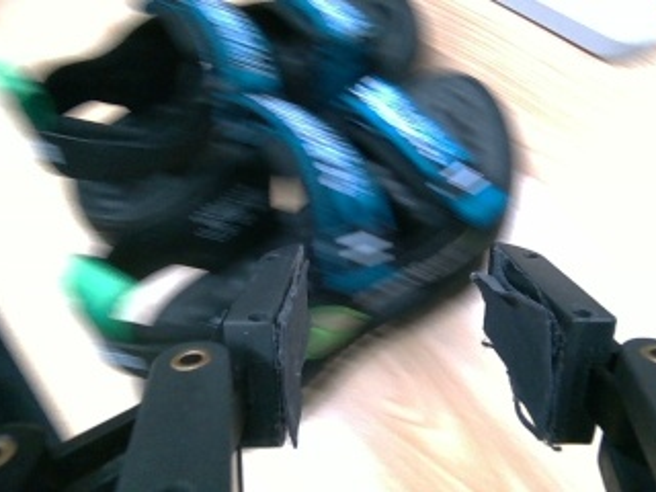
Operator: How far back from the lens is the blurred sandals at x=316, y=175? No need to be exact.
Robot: The range from the camera to the blurred sandals at x=316, y=175 is 0.16 m.
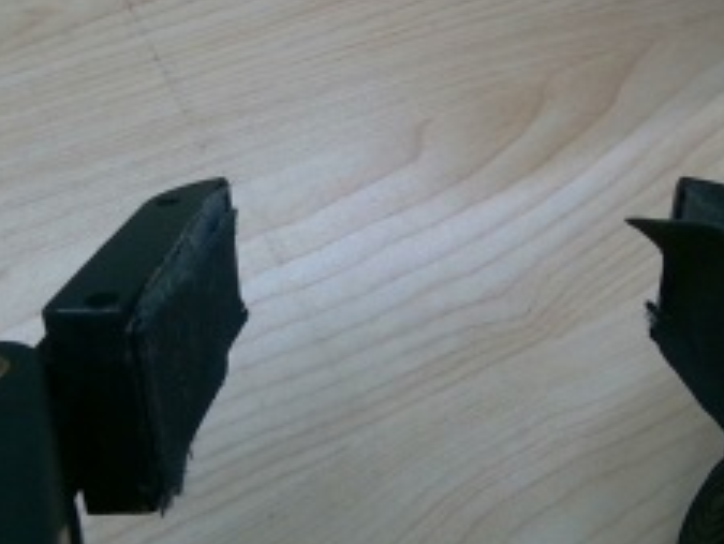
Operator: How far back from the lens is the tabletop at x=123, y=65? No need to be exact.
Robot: The range from the camera to the tabletop at x=123, y=65 is 0.24 m.
